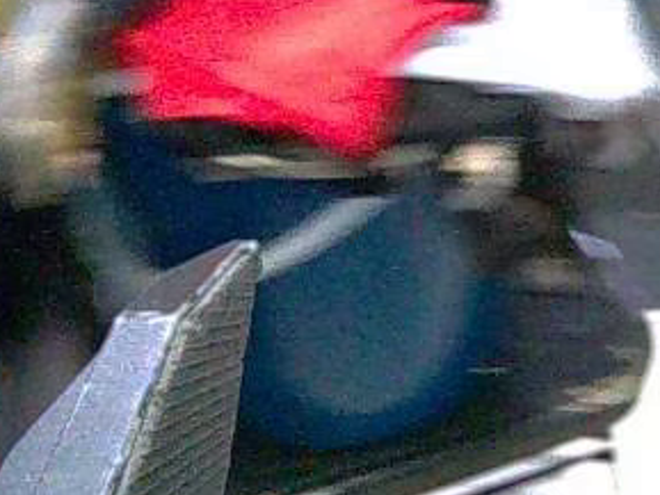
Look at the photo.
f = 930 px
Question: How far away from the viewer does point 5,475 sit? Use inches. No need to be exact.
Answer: Point 5,475 sits 3 in from the camera.

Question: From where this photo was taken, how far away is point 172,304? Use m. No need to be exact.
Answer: Relative to the camera, point 172,304 sits at a depth of 0.09 m.

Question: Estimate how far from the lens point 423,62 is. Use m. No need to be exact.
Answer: Point 423,62 has a depth from the camera of 0.34 m.

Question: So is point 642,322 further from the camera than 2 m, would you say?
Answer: No.

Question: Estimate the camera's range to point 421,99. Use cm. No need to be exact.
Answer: Point 421,99 sits 35 cm from the camera.

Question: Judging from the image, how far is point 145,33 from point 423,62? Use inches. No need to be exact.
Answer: The Euclidean distance from point 145,33 to point 423,62 measures 4 in.

